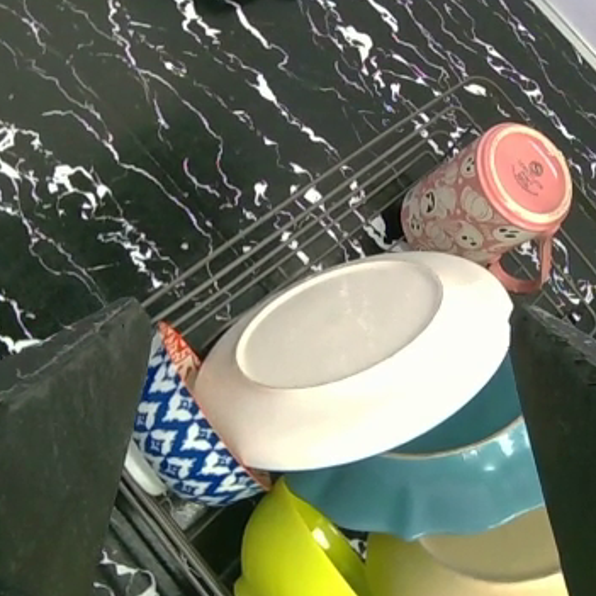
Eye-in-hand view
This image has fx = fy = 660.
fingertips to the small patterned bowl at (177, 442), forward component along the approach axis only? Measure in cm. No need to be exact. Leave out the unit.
5

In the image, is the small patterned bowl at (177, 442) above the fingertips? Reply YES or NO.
NO

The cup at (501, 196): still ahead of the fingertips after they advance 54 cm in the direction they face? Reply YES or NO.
NO

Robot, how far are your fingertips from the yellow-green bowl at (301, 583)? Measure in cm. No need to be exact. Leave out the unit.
25

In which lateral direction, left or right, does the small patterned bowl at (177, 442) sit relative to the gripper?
left

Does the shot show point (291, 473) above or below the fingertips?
below

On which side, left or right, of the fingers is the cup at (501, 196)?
right

